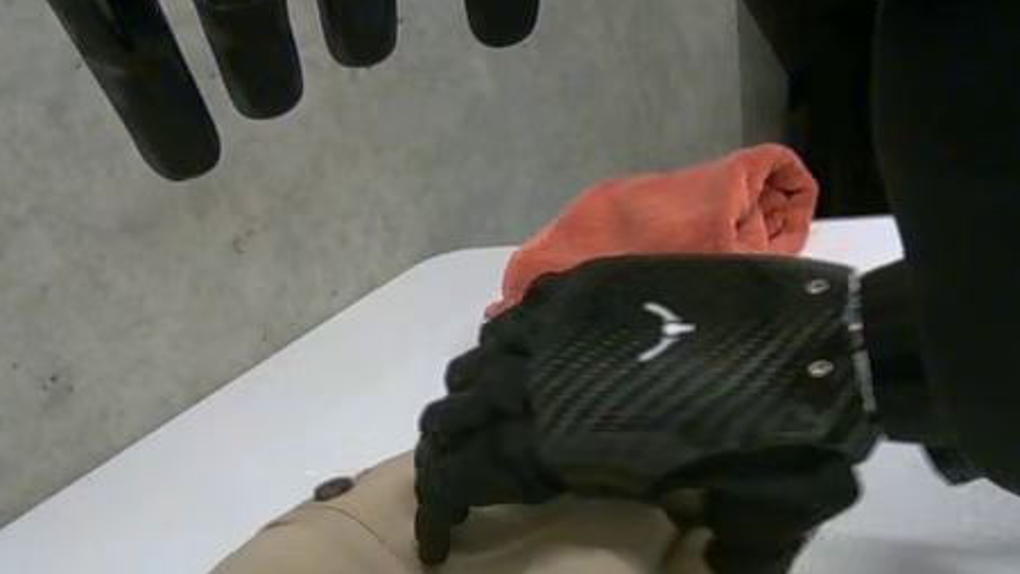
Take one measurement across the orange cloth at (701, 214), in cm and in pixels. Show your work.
True size ≈ 23.1 cm
Endpoints: (513, 253), (817, 191)
Size in pixels = sqrt((817 - 513)^2 + (253 - 191)^2) = 310 px
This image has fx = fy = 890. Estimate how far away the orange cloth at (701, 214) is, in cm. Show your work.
Depth = focal length * true size / size in pixels = 890 * 23.1 / 310 = 66.3 cm
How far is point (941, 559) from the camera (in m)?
0.35
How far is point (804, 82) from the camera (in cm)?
179.2
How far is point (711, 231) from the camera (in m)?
0.59
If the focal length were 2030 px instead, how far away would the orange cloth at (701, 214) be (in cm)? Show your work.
Depth = focal length * true size / size in pixels = 2030 * 23.1 / 310 = 151.3 cm
